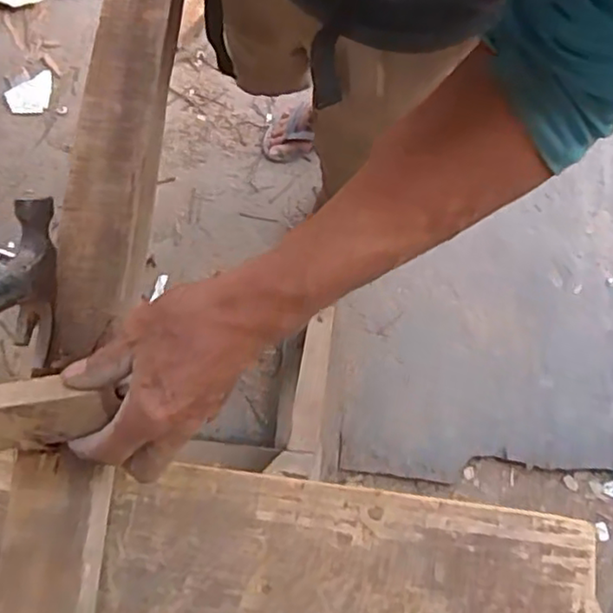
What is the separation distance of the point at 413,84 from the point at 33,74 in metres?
1.088

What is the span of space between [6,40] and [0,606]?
124.3 centimetres

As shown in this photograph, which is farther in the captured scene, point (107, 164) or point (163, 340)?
point (107, 164)

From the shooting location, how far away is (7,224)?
1.289m

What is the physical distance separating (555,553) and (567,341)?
831mm

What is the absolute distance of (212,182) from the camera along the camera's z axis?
1.309 meters

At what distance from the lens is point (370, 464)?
3.867 ft

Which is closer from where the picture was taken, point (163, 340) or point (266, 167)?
point (163, 340)

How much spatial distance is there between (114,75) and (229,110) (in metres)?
0.870

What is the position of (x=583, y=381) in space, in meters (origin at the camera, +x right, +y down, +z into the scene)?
(0.503, 0.131, 1.207)

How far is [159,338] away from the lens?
1.237 feet

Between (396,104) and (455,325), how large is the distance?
0.747m

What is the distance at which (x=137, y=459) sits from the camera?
41.0 cm

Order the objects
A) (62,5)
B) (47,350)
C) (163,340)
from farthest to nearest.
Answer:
1. (62,5)
2. (47,350)
3. (163,340)

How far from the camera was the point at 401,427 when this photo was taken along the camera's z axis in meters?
1.200

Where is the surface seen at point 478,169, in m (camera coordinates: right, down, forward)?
(0.088, -0.072, 0.328)

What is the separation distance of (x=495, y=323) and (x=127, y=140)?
0.917 metres

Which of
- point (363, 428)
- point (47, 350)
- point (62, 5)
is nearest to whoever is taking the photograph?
point (47, 350)

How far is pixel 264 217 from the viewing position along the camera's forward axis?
4.224ft

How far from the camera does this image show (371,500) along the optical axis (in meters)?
0.474

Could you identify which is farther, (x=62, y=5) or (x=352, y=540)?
(x=62, y=5)

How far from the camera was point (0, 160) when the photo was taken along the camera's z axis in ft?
4.256

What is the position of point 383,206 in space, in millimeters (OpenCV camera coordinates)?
(42, -56, 349)
